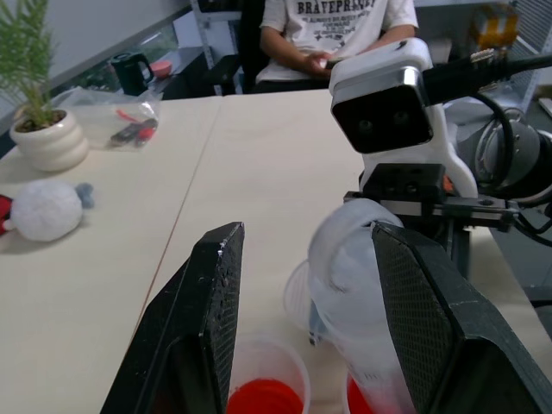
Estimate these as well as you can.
Tell me the distance between the camera and the spot at (x=304, y=42). Answer in meters. Answer: 1.170 metres
Tell me the distance between the camera and the spot at (x=379, y=36). Answer in meters. Answer: 1.178 metres
Tell me the distance between the camera and the spot at (x=490, y=317). Answer in meters. Answer: 0.061 metres
Tell me the distance between the camera and the spot at (x=334, y=235). Answer in meters. Answer: 0.160 metres
Tell me the distance between the camera and the spot at (x=27, y=247). Answer in meters. Answer: 0.436 metres
Tell me the distance between the camera and the spot at (x=161, y=243). Answer in meters. Answer: 0.421 metres
